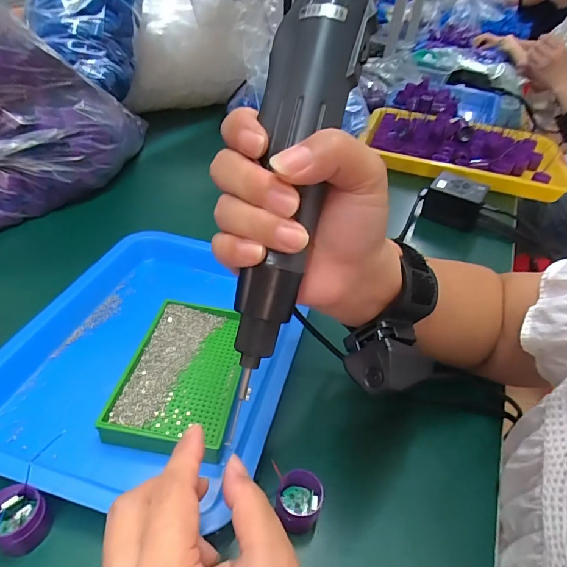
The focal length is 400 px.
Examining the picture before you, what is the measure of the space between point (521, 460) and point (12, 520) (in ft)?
1.08

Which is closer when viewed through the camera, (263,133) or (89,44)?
(263,133)

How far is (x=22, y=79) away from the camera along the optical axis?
470 millimetres

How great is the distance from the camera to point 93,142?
1.698ft

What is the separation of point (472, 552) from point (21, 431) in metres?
0.33

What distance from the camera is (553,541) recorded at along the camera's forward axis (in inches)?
8.63

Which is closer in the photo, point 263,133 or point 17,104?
point 263,133

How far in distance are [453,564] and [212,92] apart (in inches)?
37.03

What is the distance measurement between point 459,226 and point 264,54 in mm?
476

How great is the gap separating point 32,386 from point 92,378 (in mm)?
44

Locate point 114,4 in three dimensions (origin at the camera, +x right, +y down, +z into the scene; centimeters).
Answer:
(-28.2, -46.4, 66.9)

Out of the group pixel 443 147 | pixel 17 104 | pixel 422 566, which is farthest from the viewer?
pixel 443 147

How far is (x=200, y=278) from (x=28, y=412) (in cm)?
21.2

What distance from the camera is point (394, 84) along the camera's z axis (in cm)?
113.9

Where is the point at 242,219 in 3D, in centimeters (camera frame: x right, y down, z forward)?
(-1.9, -2.9, 18.4)

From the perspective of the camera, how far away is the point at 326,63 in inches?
7.46

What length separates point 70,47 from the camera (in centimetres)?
63.0

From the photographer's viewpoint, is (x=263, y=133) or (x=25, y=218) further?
(x=25, y=218)

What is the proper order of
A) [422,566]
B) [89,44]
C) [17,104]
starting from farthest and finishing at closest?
1. [89,44]
2. [17,104]
3. [422,566]

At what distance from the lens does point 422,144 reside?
0.79 metres

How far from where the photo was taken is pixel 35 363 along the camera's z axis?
33.9 centimetres

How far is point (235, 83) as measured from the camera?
2.971 ft

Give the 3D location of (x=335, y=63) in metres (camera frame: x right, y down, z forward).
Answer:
(0.025, -0.104, 0.190)
